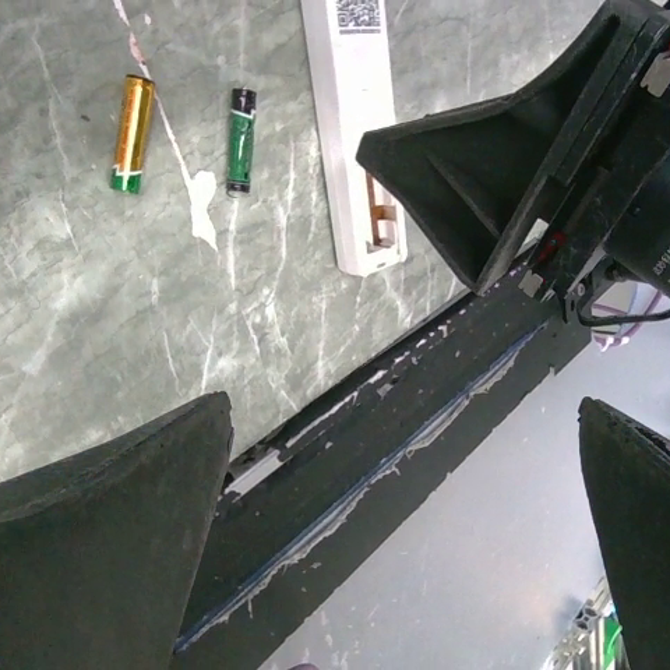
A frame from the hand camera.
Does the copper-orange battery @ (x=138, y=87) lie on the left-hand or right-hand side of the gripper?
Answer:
Easy: left.
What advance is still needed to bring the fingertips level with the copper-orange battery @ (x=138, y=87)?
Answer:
About 12.9 cm, forward only.
